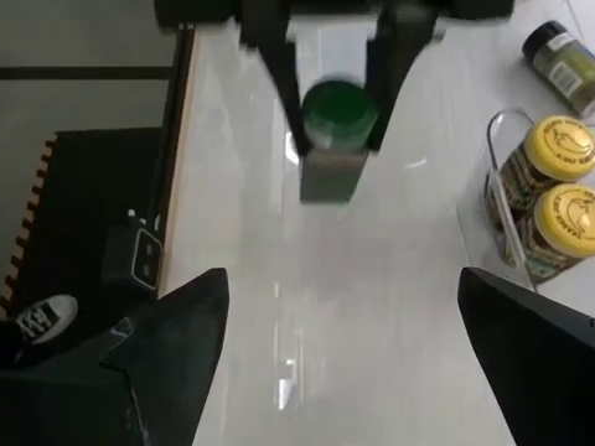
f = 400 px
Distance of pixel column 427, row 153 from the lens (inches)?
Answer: 16.2 in
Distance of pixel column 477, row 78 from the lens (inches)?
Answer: 17.8 in
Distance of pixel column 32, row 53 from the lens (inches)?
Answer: 66.8 in
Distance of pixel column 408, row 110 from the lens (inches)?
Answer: 17.2 in
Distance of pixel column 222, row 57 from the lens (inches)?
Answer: 18.9 in
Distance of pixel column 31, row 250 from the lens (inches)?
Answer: 51.0 in
